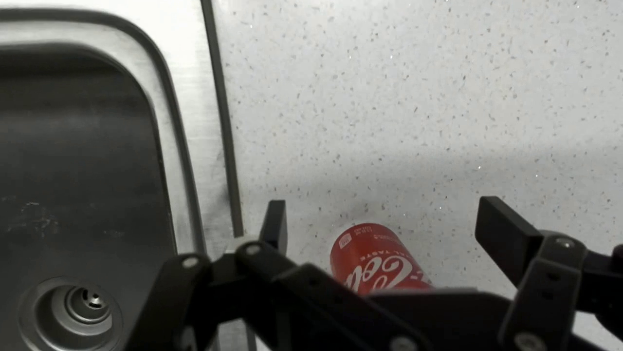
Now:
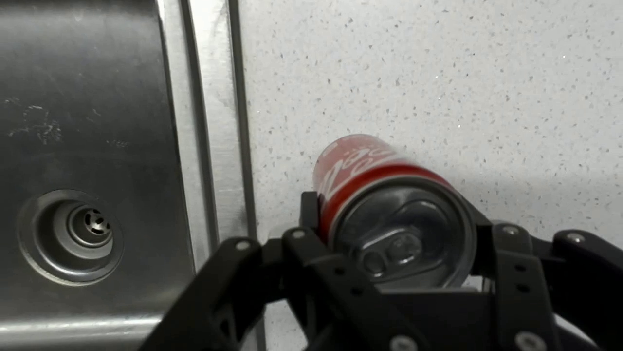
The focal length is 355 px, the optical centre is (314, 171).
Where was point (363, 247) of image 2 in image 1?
out of view
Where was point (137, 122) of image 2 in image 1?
[134, 213]
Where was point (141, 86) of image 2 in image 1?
[136, 180]
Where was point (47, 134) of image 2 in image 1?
[45, 227]
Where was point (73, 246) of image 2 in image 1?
[72, 324]
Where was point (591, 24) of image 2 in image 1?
[553, 149]
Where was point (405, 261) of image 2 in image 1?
out of view
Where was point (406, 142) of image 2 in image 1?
hidden
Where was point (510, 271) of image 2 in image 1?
on the gripper
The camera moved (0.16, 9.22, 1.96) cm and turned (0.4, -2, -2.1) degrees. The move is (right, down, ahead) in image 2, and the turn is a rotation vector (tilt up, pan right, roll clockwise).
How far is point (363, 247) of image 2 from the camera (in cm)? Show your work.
Same point in image 1: out of view, so can't triangulate
Depth by eye ≈ 13.8 cm
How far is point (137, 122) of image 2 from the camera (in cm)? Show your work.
Same point in image 1: (134, 213)
Lens distortion: small
Corrected for the turn = (134, 213) rotated by (-0.4, 2, 2.1) degrees = (148, 208)
Shift in y = 208 - 122 = 86 px
Pixels from centre = 208 - 171 = 37 px
Depth = (focal length * move down - pixels from centre * move ahead) / shift = (355 * 9.22 - 37 * 1.96) / 86 = (3273.1 - 72.52) / 86 = 3200.58 / 86 = 37.2 cm
